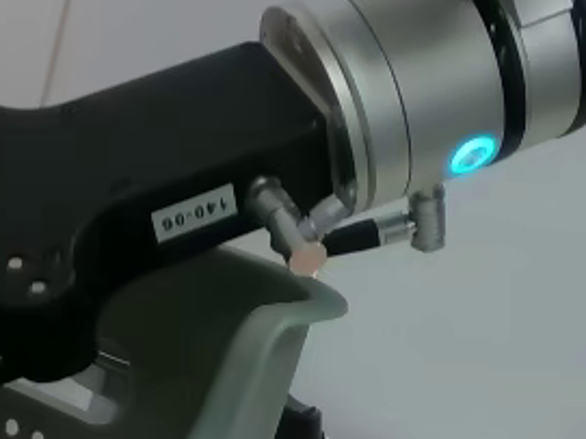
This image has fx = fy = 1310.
Operator: Compare the point at (217,308) with the point at (243,334): which one is closer to the camera?
(A) the point at (243,334) (B) the point at (217,308)
Robot: (A)
Operator: Say whether the point at (94,22) is located less than 70in from the camera that shot this.
(A) No (B) Yes
Robot: (B)
Operator: camera to the point at (165,35) distance pls
(A) 34in (B) 74in
Robot: (A)
Operator: Camera distance of the point at (247,360)?
(A) 11in (B) 5in
Robot: (A)
Operator: Looking at this photo, would you say the point at (310,293) is nearer to the camera than the point at (524,158)?
(A) Yes (B) No
Robot: (A)
